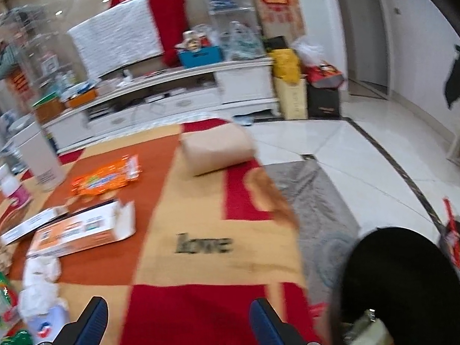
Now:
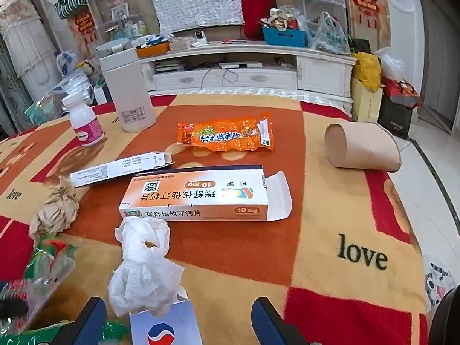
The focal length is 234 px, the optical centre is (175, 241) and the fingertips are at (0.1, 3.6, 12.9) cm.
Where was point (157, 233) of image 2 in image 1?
[47, 266]
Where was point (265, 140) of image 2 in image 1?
[132, 174]
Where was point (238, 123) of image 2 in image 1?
[115, 165]
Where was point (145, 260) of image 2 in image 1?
[33, 283]
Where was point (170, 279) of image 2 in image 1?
[48, 293]
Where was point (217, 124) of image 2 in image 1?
[100, 171]
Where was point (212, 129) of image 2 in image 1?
[96, 176]
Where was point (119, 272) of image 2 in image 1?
[22, 295]
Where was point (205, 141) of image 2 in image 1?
[91, 188]
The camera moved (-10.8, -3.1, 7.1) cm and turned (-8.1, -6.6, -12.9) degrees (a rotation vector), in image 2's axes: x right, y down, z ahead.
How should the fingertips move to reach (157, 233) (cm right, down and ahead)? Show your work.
Same point in image 1: (47, 266)
Lens distortion: too large to triangulate
Depth ≈ 18.3 cm
Right of the camera = (x - centre x) * depth / focal length = (157 - 175) * 18.3 / 234 = -1.4 cm
Down from the camera = (y - centre y) * depth / focal length = (233 - 241) * 18.3 / 234 = -0.6 cm
Offset = (right, down, depth) - fingertips = (-1.4, -0.6, 18.3) - (0.1, 3.6, 12.9) = (-1.5, -4.2, 5.4) cm
Would the fingertips close on that exact spot? no
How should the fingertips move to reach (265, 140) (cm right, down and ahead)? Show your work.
Same point in image 1: (132, 174)
Lens distortion: too large to triangulate
Depth ≈ 25.1 cm
Right of the camera ≈ 11.0 cm
Down from the camera ≈ -12.3 cm
Offset = (right, down, depth) - fingertips = (11.0, -12.3, 25.1) - (0.1, 3.6, 12.9) = (10.9, -15.9, 12.2) cm
Would the fingertips close on that exact spot? no
